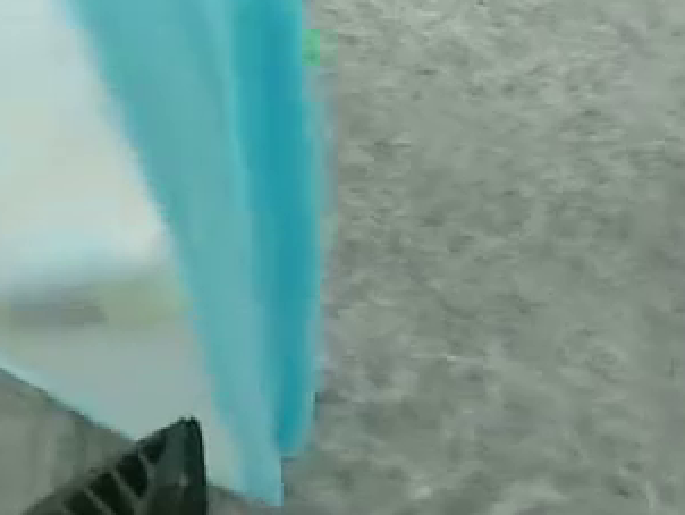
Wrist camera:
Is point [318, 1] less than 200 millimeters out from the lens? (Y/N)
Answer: N.
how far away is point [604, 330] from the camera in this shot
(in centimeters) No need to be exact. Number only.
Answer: 28
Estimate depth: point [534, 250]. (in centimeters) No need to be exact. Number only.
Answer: 29
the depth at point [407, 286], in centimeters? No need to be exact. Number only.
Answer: 29
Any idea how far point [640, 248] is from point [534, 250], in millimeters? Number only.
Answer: 30
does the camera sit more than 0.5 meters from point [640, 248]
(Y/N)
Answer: N.
